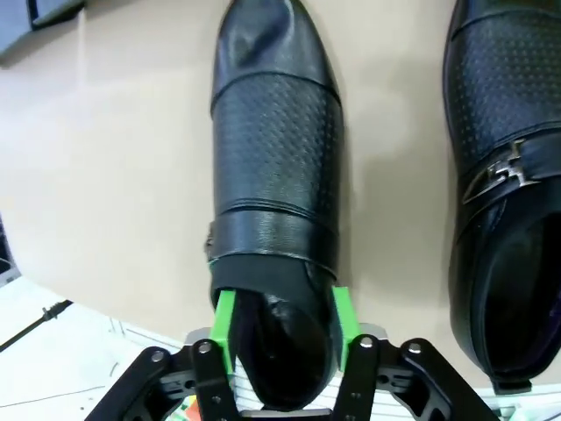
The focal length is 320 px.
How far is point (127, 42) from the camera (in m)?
0.226
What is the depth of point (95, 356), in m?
0.630
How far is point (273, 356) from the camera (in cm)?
15.8
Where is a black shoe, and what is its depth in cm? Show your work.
Position in the image: (277, 114)
Opposite edges: (215, 204), (338, 205)
Apparent size = sqrt((338 - 215)**2 + (205 - 204)**2) = 123 px
Real size ~ 6.7 cm
Distance from the camera = focal length * real size / apparent size = 320 * 6.7 / 123 = 17.4 cm
